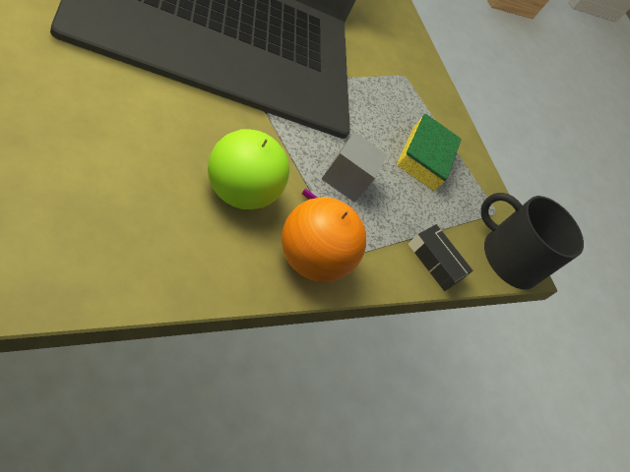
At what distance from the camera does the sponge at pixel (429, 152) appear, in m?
0.786 meters
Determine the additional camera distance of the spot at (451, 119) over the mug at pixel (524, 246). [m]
0.184 meters
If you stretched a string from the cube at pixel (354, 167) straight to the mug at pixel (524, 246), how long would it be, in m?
0.224 meters
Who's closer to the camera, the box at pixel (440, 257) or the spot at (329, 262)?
The spot at (329, 262)
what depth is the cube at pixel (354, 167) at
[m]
0.685 meters
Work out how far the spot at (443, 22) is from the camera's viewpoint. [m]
2.755 meters
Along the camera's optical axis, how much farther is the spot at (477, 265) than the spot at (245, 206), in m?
0.147 meters
